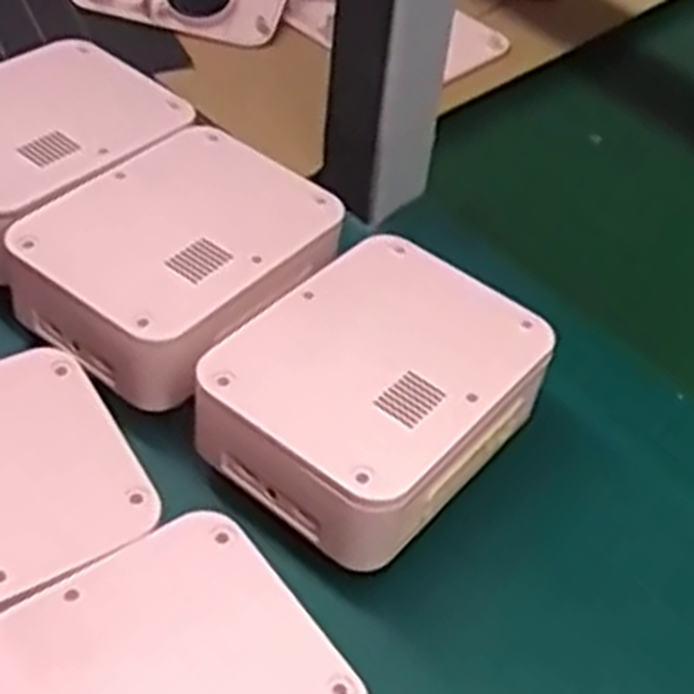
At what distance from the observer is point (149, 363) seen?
0.426 meters

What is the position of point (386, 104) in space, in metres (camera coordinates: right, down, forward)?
(0.018, -0.112, 0.493)

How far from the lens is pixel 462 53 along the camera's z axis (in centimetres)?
62.1

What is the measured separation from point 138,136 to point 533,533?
0.254 meters

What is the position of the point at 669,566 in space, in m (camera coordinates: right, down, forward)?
(0.128, 0.087, 0.432)

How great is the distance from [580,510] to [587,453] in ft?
0.079

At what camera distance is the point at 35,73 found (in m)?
0.539

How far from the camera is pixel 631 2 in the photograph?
71.0cm

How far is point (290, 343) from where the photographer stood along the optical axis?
1.403ft

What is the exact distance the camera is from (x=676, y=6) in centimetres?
71.3

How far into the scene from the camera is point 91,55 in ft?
1.809

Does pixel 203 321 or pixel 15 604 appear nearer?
pixel 15 604

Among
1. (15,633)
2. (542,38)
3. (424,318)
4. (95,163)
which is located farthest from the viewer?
(542,38)

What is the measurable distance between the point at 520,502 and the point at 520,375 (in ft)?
0.172

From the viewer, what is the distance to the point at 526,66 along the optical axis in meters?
0.648

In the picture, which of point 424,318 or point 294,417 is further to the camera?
point 424,318

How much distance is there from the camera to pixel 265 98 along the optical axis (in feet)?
2.073

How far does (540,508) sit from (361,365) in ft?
0.312

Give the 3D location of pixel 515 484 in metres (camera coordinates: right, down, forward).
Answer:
(0.069, 0.056, 0.445)

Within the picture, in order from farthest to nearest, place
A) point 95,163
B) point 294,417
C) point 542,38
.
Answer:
point 542,38 → point 95,163 → point 294,417

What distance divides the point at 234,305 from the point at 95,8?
28.0 centimetres

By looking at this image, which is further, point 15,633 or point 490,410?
point 490,410

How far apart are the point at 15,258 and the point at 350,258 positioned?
0.463ft
